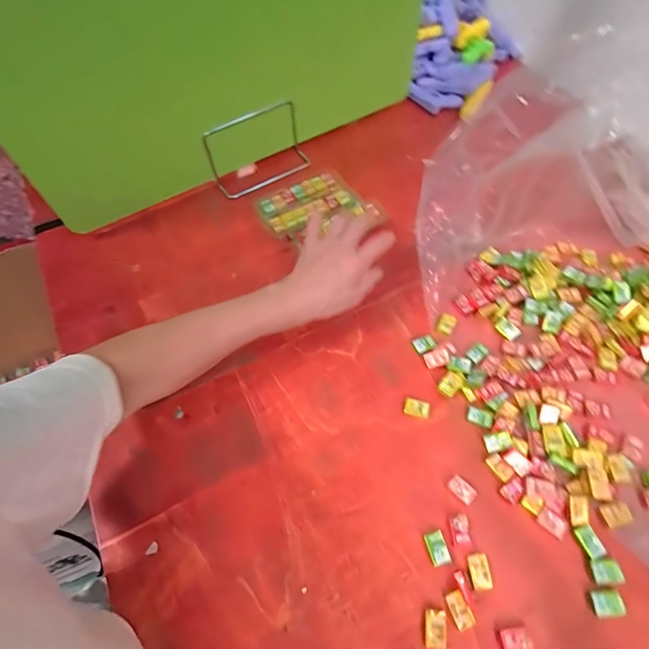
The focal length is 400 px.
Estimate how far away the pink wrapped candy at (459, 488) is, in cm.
39.3
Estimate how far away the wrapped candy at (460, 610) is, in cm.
34.5
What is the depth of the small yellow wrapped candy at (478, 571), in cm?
35.8
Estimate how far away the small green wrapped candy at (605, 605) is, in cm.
34.3
